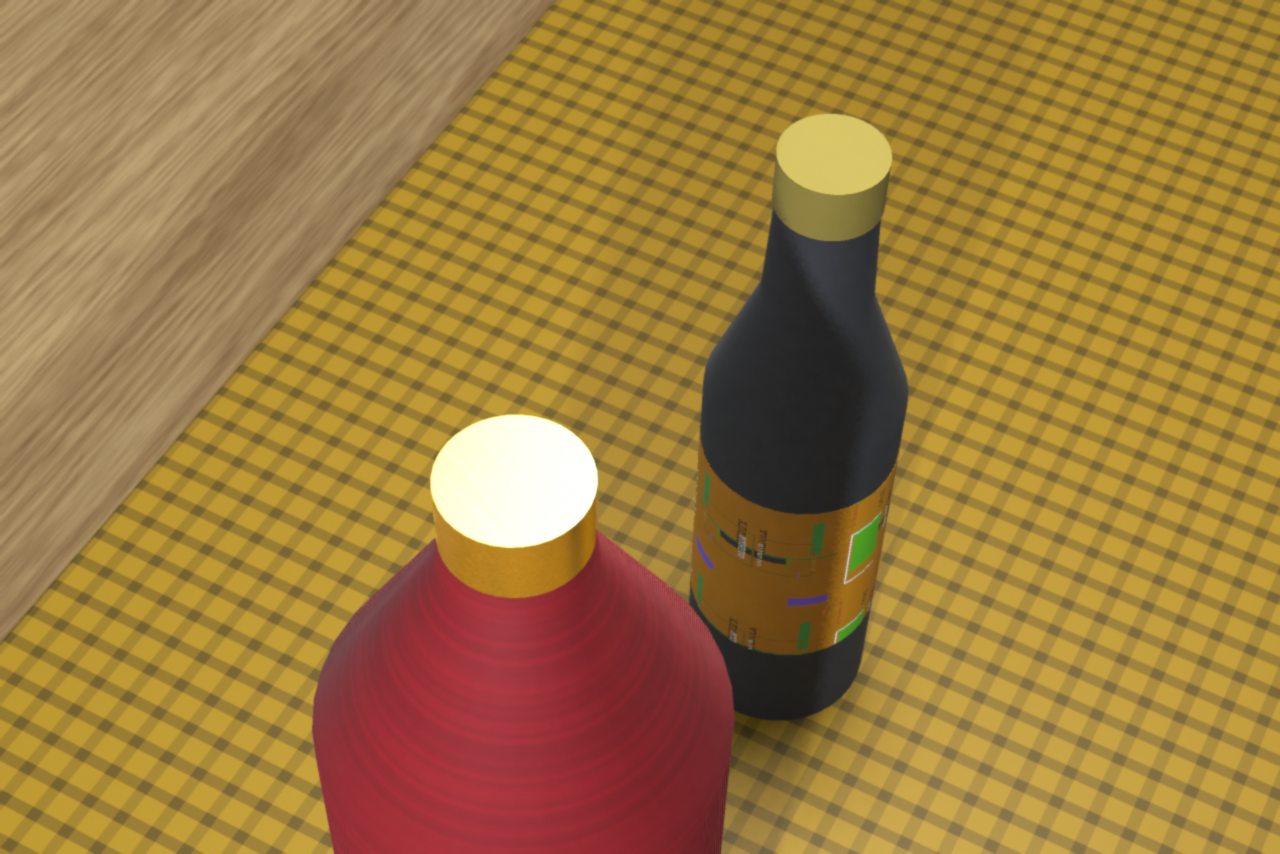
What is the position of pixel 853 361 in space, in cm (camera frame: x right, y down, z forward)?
(5.9, -1.8, 60.1)

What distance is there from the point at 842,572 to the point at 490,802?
0.862 ft

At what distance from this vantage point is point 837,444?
24.12 inches

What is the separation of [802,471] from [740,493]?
26 millimetres

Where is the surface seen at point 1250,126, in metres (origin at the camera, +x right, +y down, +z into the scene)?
(0.255, -0.126, 0.908)

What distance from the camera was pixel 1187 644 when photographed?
0.74m

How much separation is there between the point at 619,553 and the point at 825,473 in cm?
19.9

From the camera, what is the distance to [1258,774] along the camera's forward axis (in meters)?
0.71

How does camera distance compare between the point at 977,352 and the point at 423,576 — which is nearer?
the point at 423,576

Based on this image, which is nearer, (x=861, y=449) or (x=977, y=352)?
(x=861, y=449)

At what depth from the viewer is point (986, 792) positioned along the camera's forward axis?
2.320 feet

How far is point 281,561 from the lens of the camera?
75.9cm

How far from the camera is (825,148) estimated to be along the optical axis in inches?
22.16

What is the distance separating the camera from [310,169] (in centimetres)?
188.9

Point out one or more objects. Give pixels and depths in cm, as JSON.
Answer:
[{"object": "bottle", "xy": [801, 434], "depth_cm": 61.0}]

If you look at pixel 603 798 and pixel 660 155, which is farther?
pixel 660 155

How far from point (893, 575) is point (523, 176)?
238 mm

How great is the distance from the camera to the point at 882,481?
64.0cm
